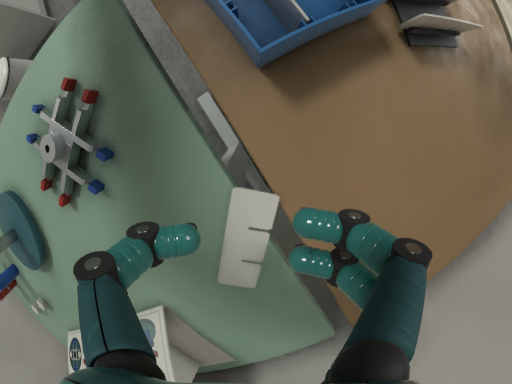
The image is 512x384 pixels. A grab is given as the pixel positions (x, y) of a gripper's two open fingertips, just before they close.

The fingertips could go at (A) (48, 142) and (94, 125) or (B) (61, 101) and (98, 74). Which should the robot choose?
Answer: A

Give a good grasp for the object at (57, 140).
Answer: [[46, 129], [86, 157]]

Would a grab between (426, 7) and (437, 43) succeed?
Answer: Yes

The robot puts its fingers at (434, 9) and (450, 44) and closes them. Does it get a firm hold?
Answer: Yes

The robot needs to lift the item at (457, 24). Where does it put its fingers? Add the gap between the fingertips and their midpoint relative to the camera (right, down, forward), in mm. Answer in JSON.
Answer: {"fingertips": [[445, 14], [463, 42]], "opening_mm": 42, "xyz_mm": [242, -199, 128]}

